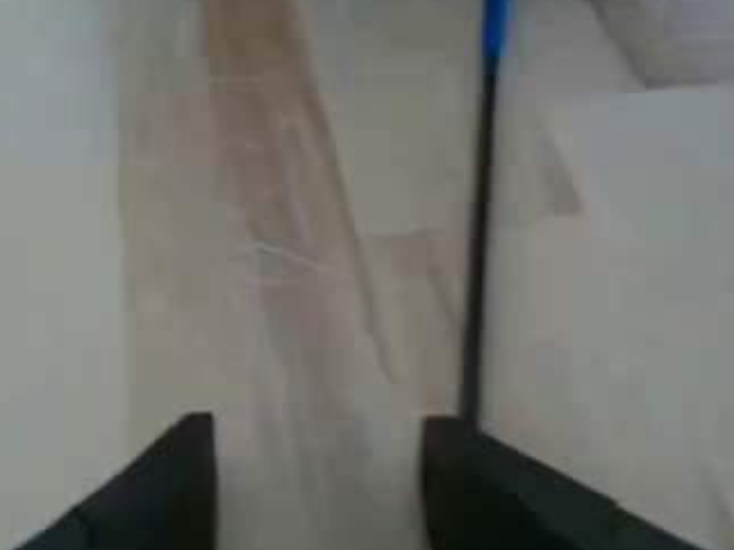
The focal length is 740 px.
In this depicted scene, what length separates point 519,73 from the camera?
174 mm

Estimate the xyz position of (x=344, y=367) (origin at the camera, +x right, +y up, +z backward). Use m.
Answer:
(-0.004, -0.016, -0.125)

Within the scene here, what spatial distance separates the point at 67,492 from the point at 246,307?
44 mm

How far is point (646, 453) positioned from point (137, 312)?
0.286 feet

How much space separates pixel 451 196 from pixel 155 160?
6.0 centimetres

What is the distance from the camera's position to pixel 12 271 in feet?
0.43

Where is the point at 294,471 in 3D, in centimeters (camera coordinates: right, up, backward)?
(-1.1, -3.1, -11.3)

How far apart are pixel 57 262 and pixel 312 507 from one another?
0.07 m

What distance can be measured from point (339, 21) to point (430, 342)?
91 millimetres

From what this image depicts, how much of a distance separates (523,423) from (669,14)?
11.9cm

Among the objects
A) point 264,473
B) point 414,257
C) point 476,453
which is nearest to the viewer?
point 476,453

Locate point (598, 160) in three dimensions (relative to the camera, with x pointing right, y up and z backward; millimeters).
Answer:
(46, 23, -159)

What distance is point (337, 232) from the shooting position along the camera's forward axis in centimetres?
14.2

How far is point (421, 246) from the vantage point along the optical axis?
0.466 ft

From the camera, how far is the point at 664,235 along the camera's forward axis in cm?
14.8

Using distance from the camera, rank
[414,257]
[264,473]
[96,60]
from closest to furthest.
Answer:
[264,473] < [414,257] < [96,60]

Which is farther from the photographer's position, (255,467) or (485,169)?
(485,169)

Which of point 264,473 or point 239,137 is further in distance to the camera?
point 239,137

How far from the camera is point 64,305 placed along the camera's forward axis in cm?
12.7

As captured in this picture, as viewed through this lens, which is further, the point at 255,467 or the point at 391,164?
the point at 391,164

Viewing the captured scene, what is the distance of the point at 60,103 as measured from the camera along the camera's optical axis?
0.519 ft

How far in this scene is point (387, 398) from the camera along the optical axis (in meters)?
0.12

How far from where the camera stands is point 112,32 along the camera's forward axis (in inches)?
6.85
